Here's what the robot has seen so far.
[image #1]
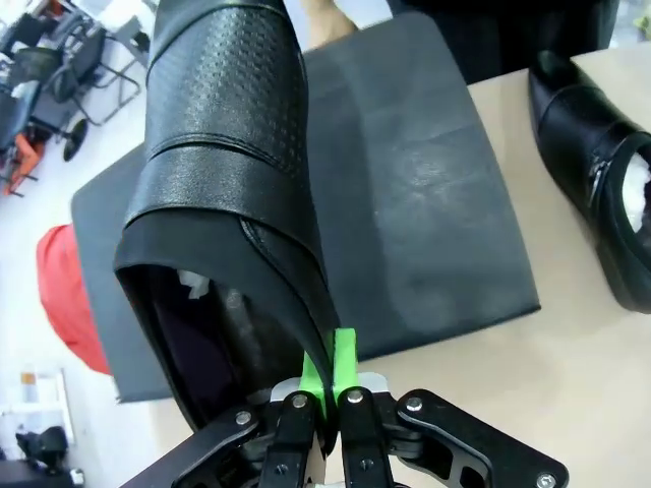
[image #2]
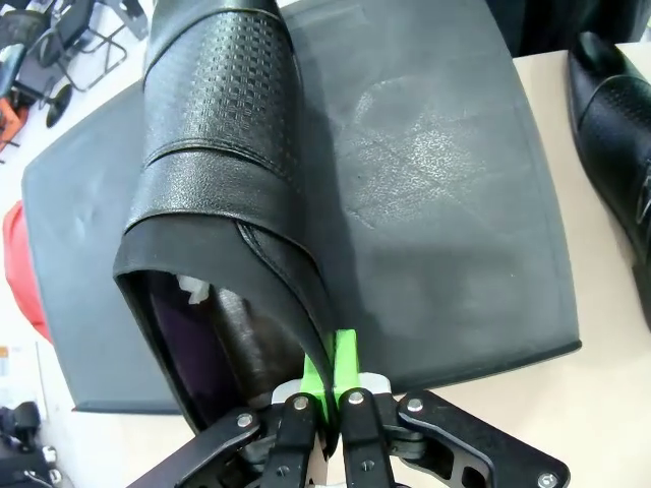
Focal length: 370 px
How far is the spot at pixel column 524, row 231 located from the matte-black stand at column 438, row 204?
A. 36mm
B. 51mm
B. 51mm
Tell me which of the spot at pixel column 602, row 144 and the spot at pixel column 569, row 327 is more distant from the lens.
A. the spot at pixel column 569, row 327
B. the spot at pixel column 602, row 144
B. the spot at pixel column 602, row 144
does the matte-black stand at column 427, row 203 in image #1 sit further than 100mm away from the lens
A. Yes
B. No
A. Yes
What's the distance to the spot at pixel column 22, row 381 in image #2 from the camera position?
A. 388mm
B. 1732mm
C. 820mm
B. 1732mm
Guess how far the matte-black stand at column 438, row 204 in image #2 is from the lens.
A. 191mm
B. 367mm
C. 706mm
A. 191mm
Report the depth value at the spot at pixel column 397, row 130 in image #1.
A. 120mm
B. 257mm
B. 257mm
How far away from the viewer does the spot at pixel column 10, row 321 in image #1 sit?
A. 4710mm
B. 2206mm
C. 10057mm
B. 2206mm
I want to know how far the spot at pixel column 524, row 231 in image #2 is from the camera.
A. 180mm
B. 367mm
A. 180mm
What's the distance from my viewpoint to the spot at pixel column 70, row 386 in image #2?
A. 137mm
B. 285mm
B. 285mm
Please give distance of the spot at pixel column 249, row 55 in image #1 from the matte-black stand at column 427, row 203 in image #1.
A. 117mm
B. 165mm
B. 165mm
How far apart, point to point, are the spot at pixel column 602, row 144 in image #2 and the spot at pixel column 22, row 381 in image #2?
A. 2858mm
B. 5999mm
A. 2858mm
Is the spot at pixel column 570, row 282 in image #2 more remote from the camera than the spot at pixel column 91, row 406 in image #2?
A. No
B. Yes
A. No
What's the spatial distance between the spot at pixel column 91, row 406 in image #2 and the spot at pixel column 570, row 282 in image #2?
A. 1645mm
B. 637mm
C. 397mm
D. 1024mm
C. 397mm
